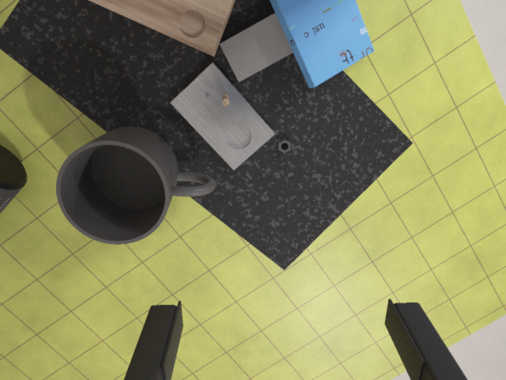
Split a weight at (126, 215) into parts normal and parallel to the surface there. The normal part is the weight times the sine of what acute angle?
About 1°.
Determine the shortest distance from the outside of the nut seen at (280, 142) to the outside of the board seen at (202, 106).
About 1.0 cm.
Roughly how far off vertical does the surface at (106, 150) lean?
About 90°.
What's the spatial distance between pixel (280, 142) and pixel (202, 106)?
About 9.1 cm.
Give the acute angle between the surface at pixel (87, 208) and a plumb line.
About 0°.
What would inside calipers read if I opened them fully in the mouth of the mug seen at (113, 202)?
About 9.1 cm.
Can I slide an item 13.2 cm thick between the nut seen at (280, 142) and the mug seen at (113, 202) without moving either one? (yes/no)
No.
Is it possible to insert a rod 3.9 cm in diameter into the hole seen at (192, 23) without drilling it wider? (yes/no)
No.
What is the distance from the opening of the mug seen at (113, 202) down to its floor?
About 7.7 cm.
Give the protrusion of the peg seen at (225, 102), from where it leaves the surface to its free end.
About 5.3 cm.
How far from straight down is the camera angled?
About 19°.
